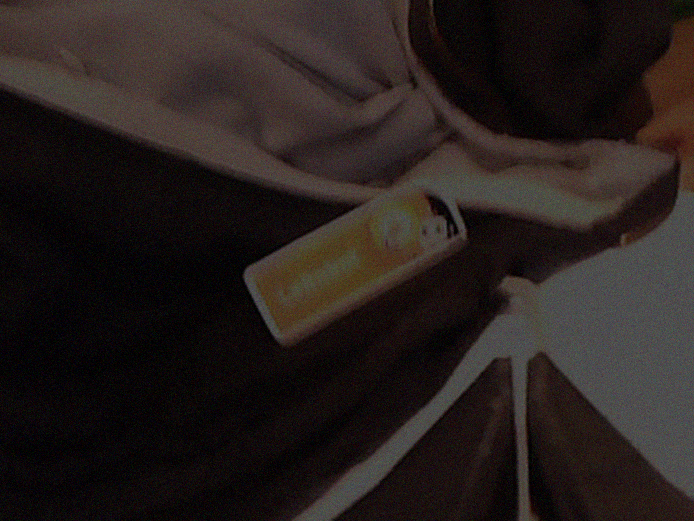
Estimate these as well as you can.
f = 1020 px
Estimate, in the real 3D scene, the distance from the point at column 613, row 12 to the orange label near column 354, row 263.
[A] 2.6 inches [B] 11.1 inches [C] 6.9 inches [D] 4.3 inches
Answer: C
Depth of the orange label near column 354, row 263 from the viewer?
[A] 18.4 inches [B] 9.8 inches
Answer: A
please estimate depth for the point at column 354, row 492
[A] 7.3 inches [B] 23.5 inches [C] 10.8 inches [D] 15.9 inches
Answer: D
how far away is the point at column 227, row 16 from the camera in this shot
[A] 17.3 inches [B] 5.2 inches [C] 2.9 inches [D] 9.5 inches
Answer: A
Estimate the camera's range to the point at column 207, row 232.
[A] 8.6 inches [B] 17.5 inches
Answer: B
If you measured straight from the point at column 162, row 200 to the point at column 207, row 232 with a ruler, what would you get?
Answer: 1.0 inches.
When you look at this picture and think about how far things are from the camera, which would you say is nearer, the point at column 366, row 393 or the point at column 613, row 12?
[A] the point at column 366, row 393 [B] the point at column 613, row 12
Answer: A
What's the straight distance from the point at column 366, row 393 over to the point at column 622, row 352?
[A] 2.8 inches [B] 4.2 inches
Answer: B
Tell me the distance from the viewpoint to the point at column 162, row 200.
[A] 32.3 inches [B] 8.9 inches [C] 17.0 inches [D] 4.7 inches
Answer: C
